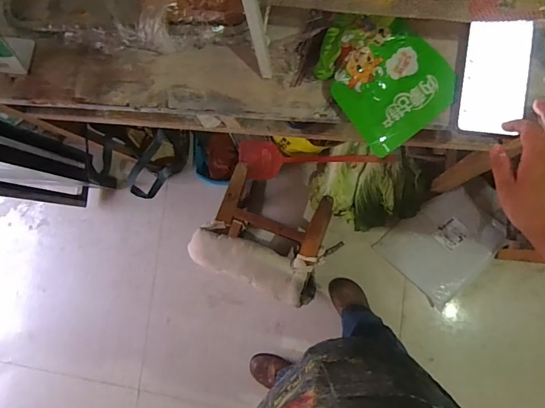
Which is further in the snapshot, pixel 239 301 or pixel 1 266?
pixel 1 266

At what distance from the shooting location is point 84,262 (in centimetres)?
136.2

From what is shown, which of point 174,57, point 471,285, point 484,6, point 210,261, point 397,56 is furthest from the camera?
point 471,285

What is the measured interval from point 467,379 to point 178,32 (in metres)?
1.227

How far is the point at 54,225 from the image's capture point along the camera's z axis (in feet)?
4.509

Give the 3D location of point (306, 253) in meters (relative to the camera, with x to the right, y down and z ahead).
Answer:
(0.091, 0.131, 1.051)

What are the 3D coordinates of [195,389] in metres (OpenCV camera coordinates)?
(-0.251, 0.605, 1.281)

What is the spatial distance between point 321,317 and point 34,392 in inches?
40.98

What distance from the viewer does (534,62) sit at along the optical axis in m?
0.489

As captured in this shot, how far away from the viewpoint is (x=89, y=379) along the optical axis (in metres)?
1.339

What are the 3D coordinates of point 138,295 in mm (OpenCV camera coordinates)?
(-450, 305, 1307)

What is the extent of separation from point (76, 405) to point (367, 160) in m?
1.267

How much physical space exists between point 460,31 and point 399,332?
36.46 inches

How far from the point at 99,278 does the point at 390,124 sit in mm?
1188

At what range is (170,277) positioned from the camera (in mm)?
1310

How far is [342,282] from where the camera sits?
122.2 cm

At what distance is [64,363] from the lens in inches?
53.03

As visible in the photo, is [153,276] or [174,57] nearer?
[174,57]

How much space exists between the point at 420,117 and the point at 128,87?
1.365 feet

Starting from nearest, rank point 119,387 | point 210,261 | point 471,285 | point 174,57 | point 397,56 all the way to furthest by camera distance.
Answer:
1. point 397,56
2. point 174,57
3. point 210,261
4. point 471,285
5. point 119,387

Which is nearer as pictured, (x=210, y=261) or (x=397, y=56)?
(x=397, y=56)

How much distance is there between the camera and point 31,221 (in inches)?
56.54

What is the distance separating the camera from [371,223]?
1210mm
